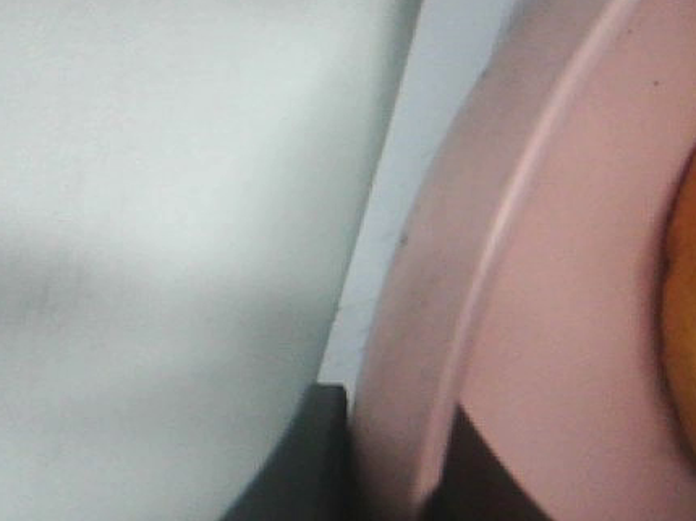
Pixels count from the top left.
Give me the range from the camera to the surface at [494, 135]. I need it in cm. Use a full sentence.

From where the picture was taken, the surface at [494, 135] is about 9.5 cm away.

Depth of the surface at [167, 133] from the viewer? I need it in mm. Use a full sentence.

The range from the camera to the surface at [167, 133] is 169 mm.

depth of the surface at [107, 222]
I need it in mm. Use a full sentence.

Seen from the camera, the surface at [107, 222] lies at a depth of 166 mm.

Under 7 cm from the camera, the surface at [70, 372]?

No

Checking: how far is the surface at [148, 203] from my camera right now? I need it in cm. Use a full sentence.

The range from the camera to the surface at [148, 203] is 17.0 cm.

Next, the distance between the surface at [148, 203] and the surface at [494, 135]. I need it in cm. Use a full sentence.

Measured point to point, the surface at [148, 203] and the surface at [494, 135] are 9.5 cm apart.

